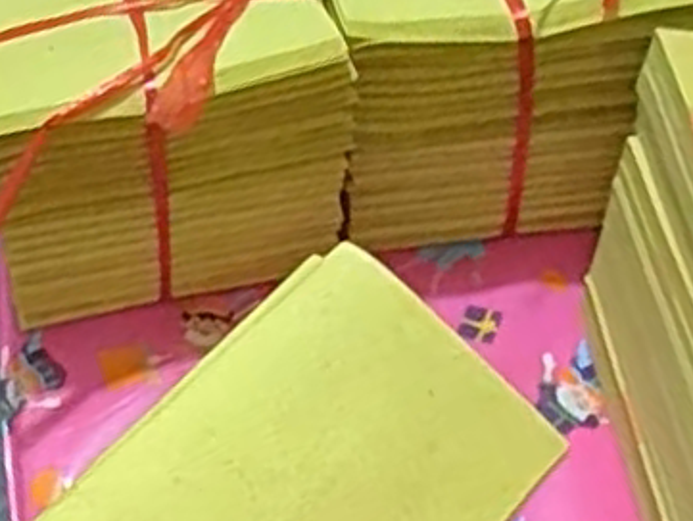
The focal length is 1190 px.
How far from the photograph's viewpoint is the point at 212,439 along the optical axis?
418 mm

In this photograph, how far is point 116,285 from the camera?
0.556 metres

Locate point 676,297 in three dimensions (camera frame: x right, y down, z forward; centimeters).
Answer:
(12.4, 1.3, 47.1)

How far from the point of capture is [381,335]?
17.78 inches

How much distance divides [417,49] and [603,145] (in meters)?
0.112

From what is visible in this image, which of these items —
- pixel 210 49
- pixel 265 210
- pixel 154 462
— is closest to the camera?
pixel 154 462

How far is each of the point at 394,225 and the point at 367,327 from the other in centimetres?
15.0

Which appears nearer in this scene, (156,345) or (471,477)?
(471,477)

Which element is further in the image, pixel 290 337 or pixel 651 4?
pixel 651 4

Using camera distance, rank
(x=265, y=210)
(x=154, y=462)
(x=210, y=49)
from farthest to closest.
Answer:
(x=265, y=210)
(x=210, y=49)
(x=154, y=462)

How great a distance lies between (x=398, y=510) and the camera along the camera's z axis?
42.9 cm

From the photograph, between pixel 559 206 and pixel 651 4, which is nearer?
pixel 651 4

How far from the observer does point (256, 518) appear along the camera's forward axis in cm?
41.2

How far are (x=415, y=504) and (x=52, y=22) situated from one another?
26.0cm

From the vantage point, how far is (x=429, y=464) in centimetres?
43.7

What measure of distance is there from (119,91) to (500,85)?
0.170m

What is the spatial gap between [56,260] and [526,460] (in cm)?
22.6

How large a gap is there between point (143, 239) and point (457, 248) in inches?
6.46

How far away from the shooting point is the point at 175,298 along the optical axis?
574 mm

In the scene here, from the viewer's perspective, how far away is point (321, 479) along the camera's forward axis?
424 millimetres

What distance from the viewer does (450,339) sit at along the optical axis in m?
0.459

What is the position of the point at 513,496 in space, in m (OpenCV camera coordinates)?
(0.058, 0.083, 0.441)

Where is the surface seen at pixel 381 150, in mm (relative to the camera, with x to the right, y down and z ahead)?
(16, -50, 551)
